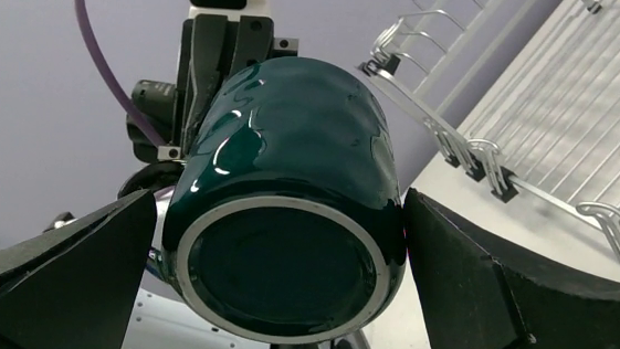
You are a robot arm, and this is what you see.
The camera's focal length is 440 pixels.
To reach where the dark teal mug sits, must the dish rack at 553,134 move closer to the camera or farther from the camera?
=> closer
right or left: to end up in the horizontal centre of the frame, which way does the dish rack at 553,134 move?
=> left
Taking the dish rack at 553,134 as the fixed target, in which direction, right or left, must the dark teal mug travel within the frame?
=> right
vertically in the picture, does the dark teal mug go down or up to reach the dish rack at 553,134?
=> up
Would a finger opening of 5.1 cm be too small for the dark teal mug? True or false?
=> True.
